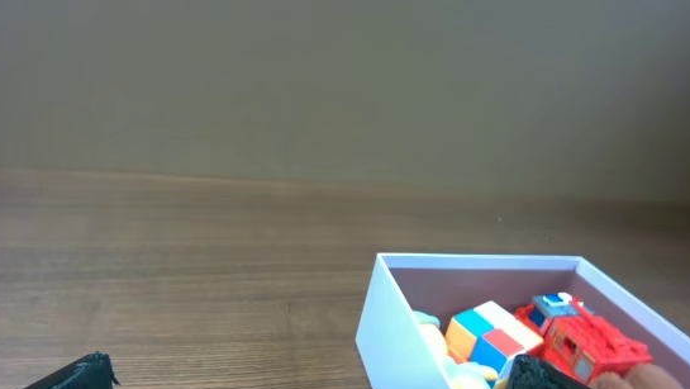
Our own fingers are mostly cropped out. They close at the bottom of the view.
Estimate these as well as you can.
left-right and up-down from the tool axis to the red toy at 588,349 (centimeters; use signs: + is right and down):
[19.1, 12.6]
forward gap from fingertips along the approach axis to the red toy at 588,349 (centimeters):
14.6
